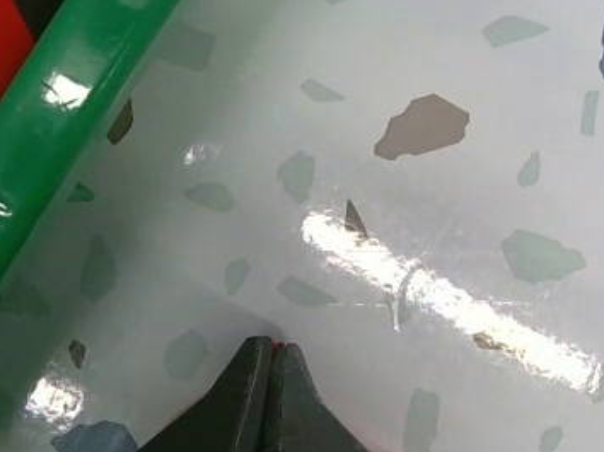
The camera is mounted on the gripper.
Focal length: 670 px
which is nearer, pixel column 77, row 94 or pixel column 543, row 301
pixel column 77, row 94
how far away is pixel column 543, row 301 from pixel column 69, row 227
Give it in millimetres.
roughly 111 mm
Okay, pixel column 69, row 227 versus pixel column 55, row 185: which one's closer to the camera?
pixel column 55, row 185
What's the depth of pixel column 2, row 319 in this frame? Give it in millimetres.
roughly 147 mm
